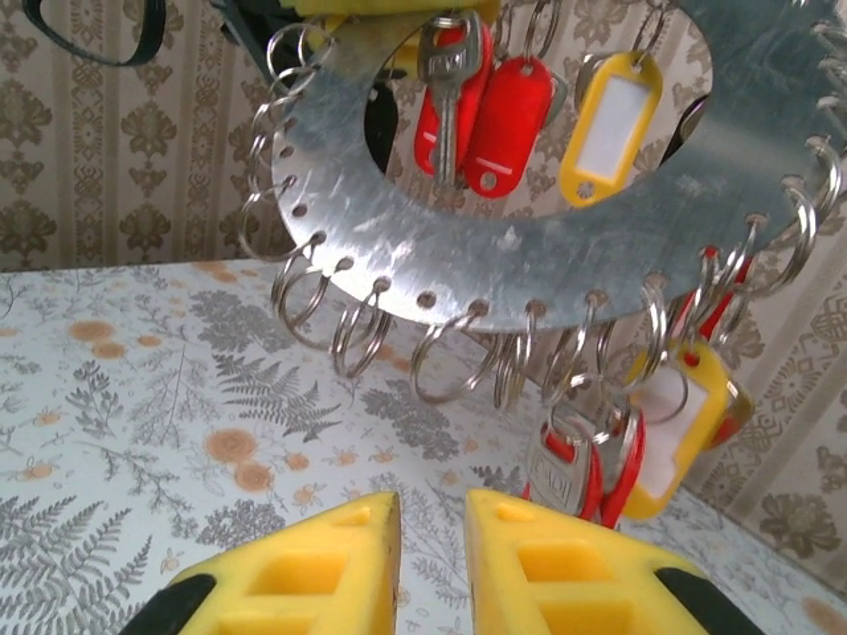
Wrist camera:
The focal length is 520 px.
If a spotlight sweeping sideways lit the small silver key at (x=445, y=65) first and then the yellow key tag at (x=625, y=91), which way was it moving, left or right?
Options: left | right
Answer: right
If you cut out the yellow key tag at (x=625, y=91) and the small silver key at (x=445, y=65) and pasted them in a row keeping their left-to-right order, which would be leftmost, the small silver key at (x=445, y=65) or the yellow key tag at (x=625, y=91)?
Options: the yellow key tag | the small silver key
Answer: the small silver key
